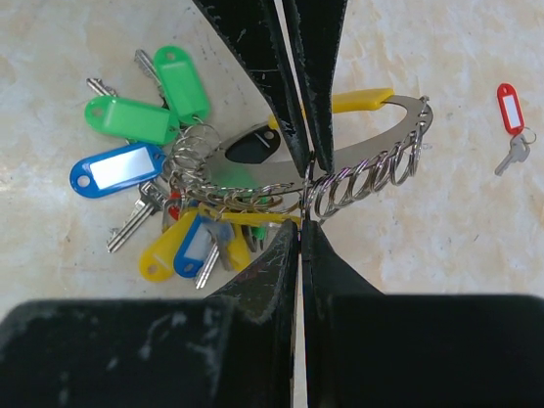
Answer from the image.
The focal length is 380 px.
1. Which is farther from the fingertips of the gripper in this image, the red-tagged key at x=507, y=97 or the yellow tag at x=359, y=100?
red-tagged key
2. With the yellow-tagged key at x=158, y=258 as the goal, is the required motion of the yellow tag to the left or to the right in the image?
left
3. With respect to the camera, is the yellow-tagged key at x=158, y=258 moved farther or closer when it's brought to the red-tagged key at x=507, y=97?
farther
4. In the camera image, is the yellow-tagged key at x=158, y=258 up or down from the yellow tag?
down
